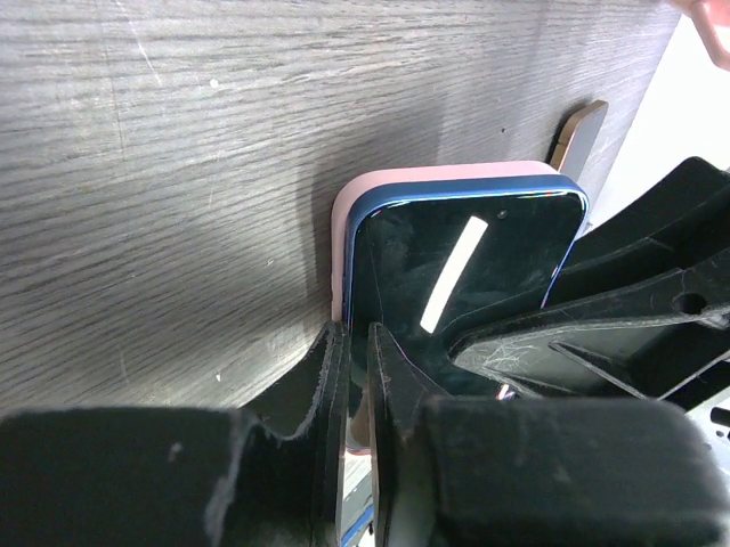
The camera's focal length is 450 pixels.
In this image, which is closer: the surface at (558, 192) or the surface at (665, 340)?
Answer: The surface at (558, 192).
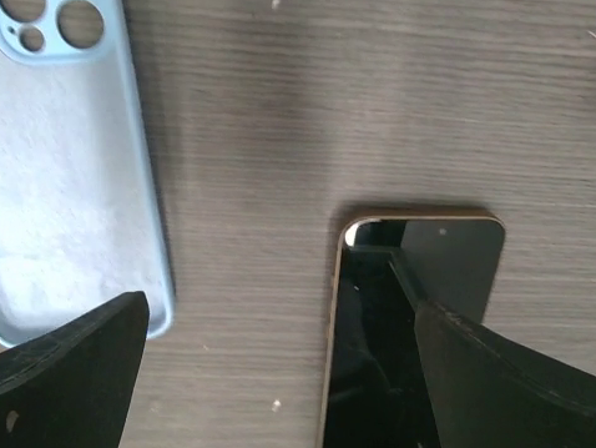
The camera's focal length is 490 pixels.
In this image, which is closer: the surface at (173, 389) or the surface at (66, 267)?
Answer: The surface at (66, 267).
